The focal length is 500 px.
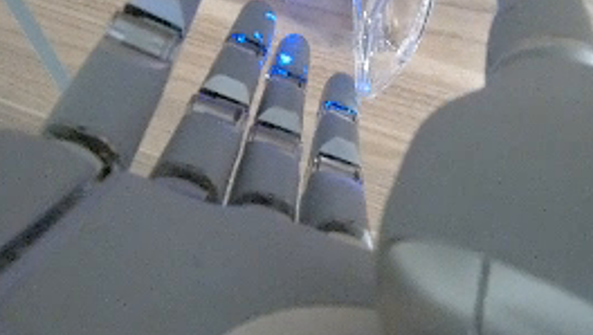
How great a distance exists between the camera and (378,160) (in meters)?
0.285

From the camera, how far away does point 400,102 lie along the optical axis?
0.239 m

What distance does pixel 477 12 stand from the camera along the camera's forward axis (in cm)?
17.9

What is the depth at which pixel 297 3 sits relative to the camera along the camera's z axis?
0.215 meters

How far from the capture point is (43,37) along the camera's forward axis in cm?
33.1

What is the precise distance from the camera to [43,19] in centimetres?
31.4
